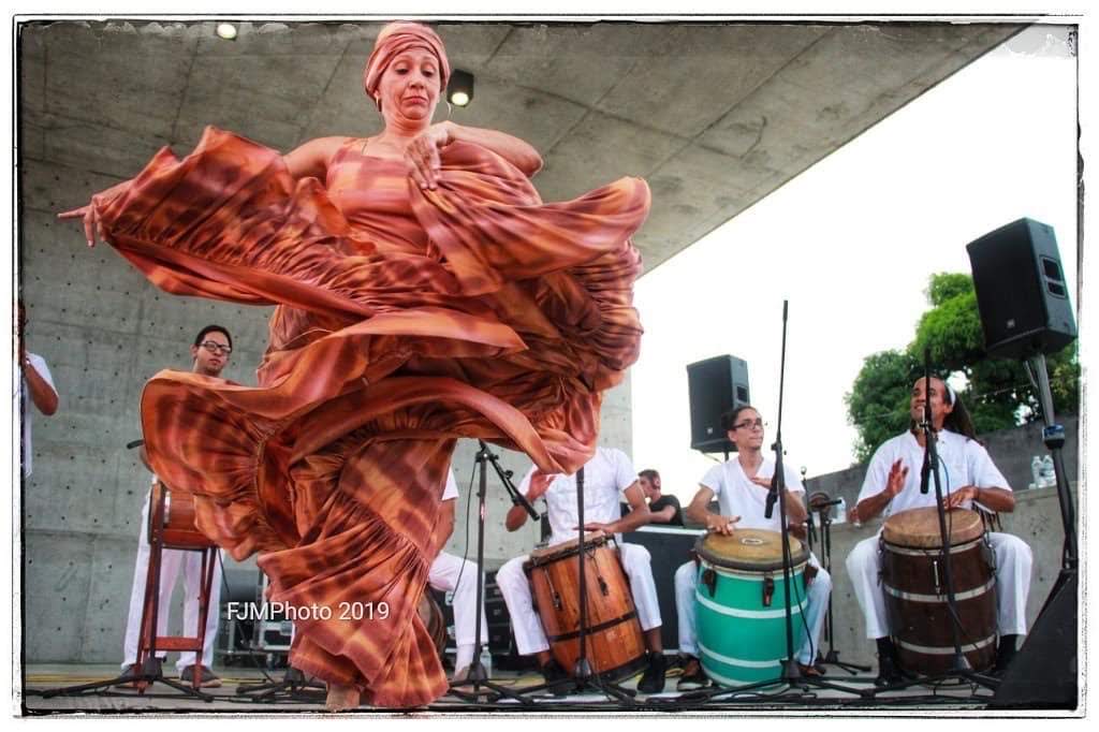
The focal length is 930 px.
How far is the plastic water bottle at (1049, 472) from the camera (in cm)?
421.1
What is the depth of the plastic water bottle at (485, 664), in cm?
540.2
